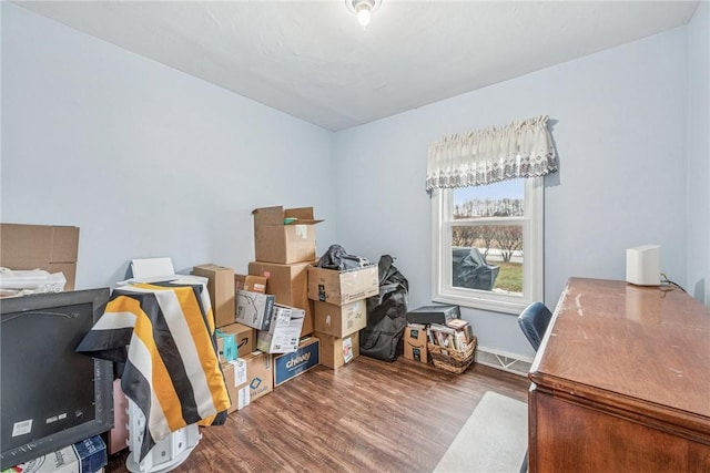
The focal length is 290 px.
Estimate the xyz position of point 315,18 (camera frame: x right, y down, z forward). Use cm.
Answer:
(-23, -126, 169)

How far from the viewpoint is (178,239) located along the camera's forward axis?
7.39ft

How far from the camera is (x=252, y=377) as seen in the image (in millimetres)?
2119

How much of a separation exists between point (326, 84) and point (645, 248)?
2.49 m

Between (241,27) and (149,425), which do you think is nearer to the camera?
(149,425)

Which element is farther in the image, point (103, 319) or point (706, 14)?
point (706, 14)

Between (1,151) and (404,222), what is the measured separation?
2874mm

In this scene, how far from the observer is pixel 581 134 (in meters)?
2.15

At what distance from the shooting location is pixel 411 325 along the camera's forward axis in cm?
276

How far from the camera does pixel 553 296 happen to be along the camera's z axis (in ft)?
7.66

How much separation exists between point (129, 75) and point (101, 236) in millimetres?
1110

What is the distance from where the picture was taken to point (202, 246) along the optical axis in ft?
7.91

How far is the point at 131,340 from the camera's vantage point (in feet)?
4.20

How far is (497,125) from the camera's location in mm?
2498

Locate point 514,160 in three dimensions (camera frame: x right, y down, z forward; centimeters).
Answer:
(127, -61, 234)

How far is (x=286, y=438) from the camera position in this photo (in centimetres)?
173

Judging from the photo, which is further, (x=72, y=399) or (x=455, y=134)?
(x=455, y=134)

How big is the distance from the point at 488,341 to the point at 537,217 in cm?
115

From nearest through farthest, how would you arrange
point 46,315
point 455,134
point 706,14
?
point 46,315, point 706,14, point 455,134

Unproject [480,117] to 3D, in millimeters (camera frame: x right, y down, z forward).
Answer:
(1113, -1049, 2584)

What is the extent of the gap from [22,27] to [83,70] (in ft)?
0.92

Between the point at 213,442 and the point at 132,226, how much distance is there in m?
1.49

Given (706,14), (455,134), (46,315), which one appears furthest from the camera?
(455,134)
